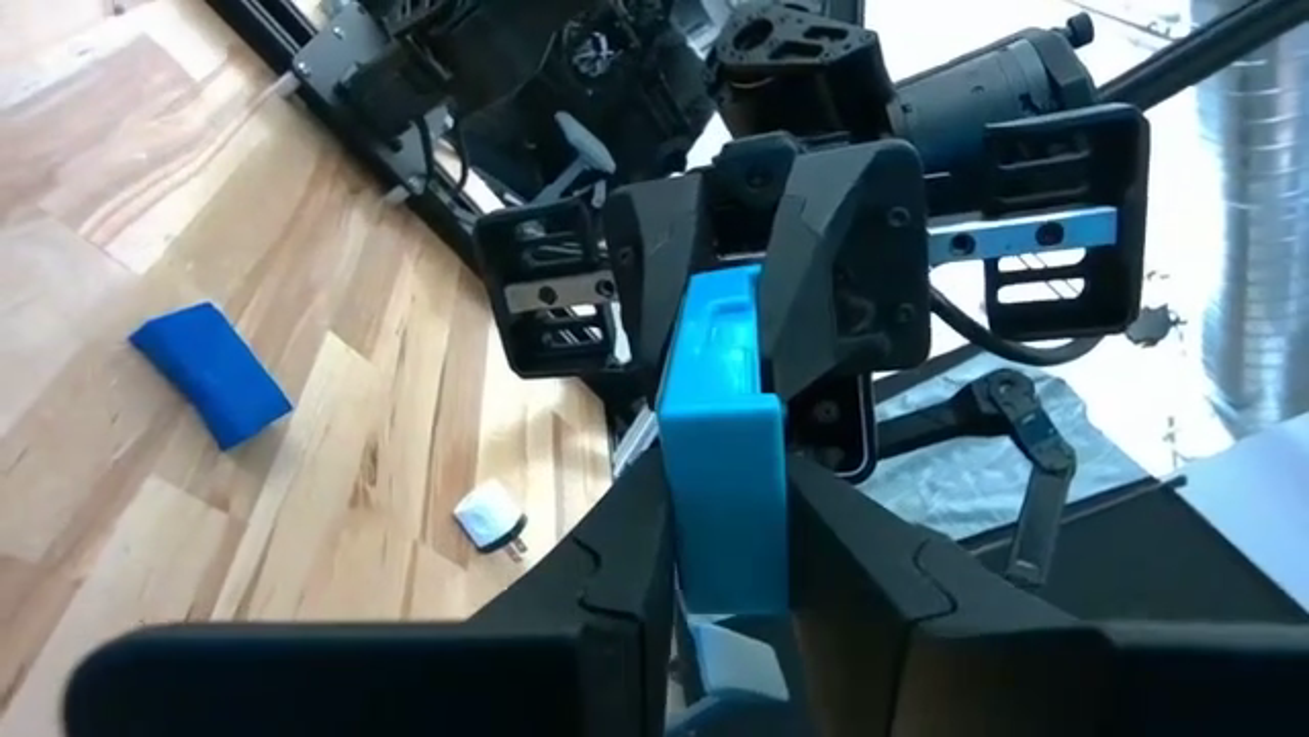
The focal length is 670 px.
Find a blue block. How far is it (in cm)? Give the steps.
Location: (189, 340)
Endpoints: (166, 315), (261, 428)
Size in the image = √((261 − 166)² + (428 − 315)²) = 148 px
Real size ≈ 6.1 cm
Depth = focal length × real size / size in the image = 670 × 6.1 / 148 = 27.6 cm
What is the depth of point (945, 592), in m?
0.062
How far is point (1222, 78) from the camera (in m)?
2.239
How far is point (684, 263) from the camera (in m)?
0.145
